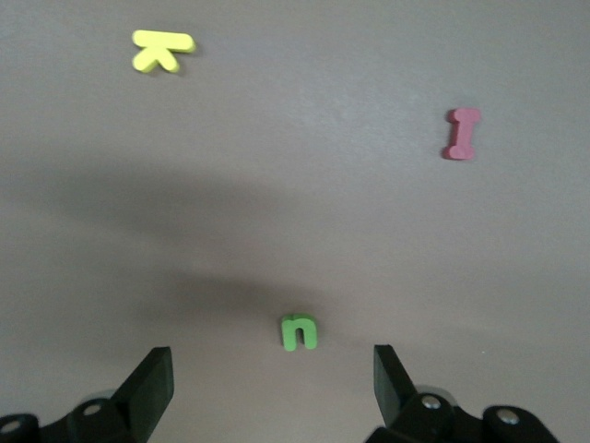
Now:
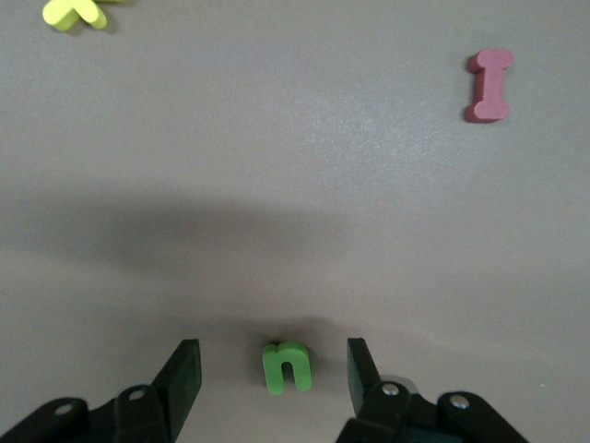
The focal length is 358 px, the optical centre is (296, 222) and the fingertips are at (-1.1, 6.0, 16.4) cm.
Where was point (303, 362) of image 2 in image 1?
[312, 328]
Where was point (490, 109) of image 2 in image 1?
[461, 151]
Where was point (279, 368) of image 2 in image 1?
[293, 332]
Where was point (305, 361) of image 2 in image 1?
[313, 327]
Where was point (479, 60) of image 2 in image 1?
[456, 115]
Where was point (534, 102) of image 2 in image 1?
[494, 149]
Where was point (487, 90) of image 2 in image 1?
[460, 138]
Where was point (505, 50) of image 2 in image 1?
[475, 109]
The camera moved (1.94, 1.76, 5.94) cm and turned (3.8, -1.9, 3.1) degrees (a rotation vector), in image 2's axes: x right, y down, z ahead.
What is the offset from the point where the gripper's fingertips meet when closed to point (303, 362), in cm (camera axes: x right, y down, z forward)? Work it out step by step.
In image 1: (312, 328)
Lens distortion: small
Without the rotation = (312, 328) rotated by (-3.8, 1.9, -3.1) degrees = (331, 353)
Shift in x = 331 - 303 = 28 px
Pixels from centre = 331 - 296 = 35 px
Depth = (focal length * move right - pixels from centre * move ahead) / shift = (358 * 1.94 - 35 * 5.94) / 28 = (694.52 - 207.9) / 28 = 486.62 / 28 = 17.4 cm
Right of the camera = (x - centre x) * depth / focal length = (303 - 296) * 17.4 / 358 = 0.3 cm
Down from the camera = (y - centre y) * depth / focal length = (362 - 222) * 17.4 / 358 = 6.8 cm
From the fingertips = (right, down, depth) - fingertips = (0.3, 6.8, 17.4) - (-1.1, 6.0, 16.4) = (1.4, 0.8, 1.0) cm
Between the fingers? maybe
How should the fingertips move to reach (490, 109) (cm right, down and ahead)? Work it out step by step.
In image 1: (461, 151)
Lens distortion: small
Without the rotation = (461, 151) rotated by (-3.8, 1.9, -3.1) degrees = (470, 165)
Shift in y = 165 - 109 = 56 px
Pixels from centre = 165 - 222 = -57 px
Depth = (focal length * move down - pixels from centre * move ahead) / shift = (358 * 1.76 - (-57) * 5.94) / 56 = (630.08 - (-338.58)) / 56 = 968.66 / 56 = 17.3 cm
Right of the camera ~ 9.5 cm
Down from the camera ~ -5.6 cm
From the fingertips = (right, down, depth) - fingertips = (9.5, -5.6, 17.3) - (-1.1, 6.0, 16.4) = (10.6, -11.6, 0.9) cm
Between the fingers? no
